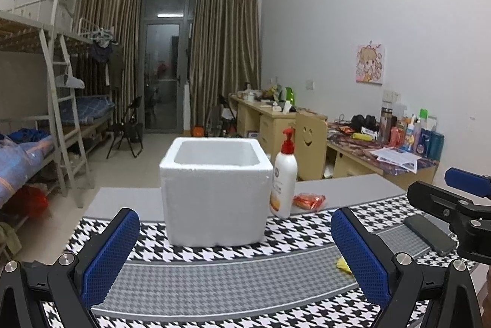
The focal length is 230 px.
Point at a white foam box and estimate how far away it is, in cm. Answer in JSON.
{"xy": [217, 182], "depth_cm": 34.6}
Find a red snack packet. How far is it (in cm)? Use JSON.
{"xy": [307, 201], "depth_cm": 52.3}
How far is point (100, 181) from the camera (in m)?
2.032
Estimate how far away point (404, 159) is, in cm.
89.8
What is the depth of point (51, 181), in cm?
169.2
